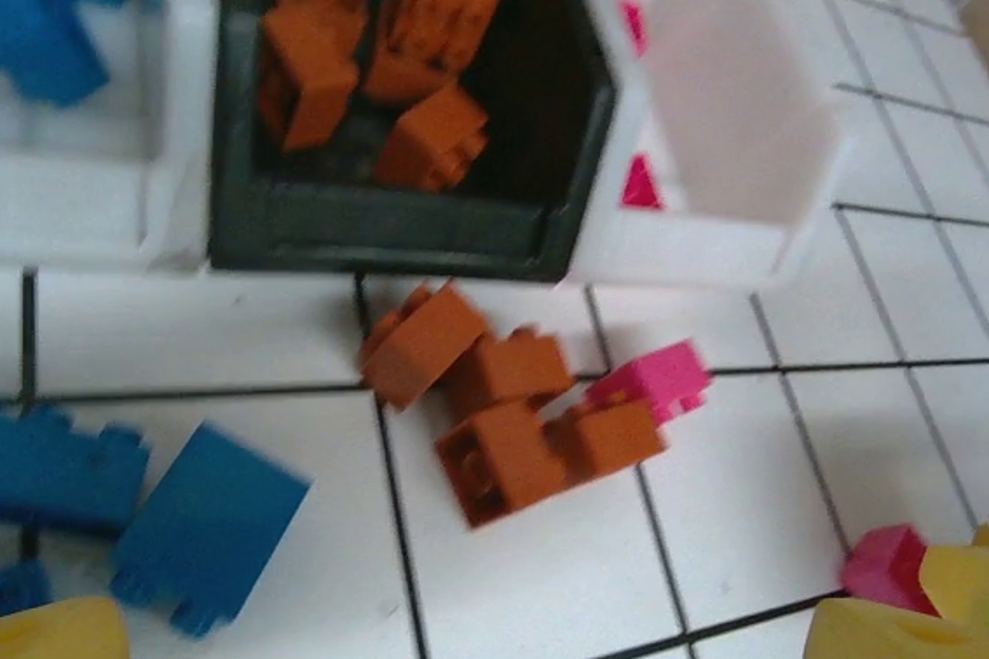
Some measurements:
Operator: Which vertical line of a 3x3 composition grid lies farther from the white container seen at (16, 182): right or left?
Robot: right
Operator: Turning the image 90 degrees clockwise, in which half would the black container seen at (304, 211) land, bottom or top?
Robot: top
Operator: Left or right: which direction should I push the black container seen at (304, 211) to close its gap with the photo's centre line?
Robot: right
